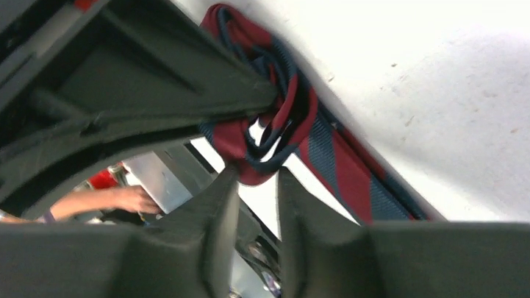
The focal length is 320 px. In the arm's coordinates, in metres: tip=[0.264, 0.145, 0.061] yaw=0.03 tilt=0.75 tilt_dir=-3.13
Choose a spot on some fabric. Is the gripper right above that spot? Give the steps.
Fabric: pixel (306, 131)
Spot straight below the gripper: (255, 171)
Error right in the image ≈ 0.006 m
Error up in the image ≈ 0.009 m
Image right, in the arm's axes = (cos(yaw), sin(yaw)) = (cos(0.03), sin(0.03)) = (1.000, 0.030)
Image up, in the arm's axes = (-sin(yaw), cos(yaw)) = (-0.030, 1.000)
Move = error right × image right + error up × image up = 0.006 × (1.000, 0.030) + 0.009 × (-0.030, 1.000) = (0.006, 0.009) m
Goal = tip + move = (0.264, 0.145) + (0.006, 0.009) = (0.270, 0.154) m
Length of the move = √(0.006² + 0.009²) = 0.011 m
Lined up (within 0.02 m)? 0.011 < 0.02, so yes
